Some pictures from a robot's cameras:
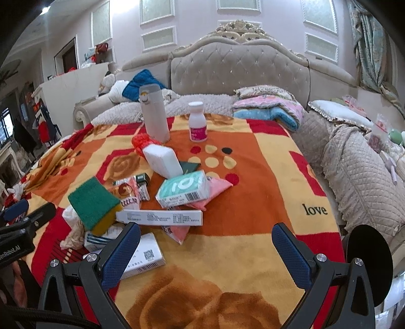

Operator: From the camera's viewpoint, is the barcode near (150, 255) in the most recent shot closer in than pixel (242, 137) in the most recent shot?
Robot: Yes
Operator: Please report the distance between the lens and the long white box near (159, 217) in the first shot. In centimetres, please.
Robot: 19.3 centimeters
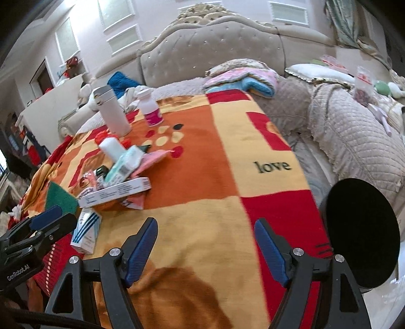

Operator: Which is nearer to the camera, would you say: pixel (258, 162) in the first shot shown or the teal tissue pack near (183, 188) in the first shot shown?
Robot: The teal tissue pack near (183, 188) in the first shot shown
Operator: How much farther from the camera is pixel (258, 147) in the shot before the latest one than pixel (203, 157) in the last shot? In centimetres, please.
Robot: 12.4 centimeters
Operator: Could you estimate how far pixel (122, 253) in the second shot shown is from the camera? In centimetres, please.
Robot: 7.0 centimeters
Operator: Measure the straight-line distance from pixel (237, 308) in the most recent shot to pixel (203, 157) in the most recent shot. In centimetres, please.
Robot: 22.0 centimeters
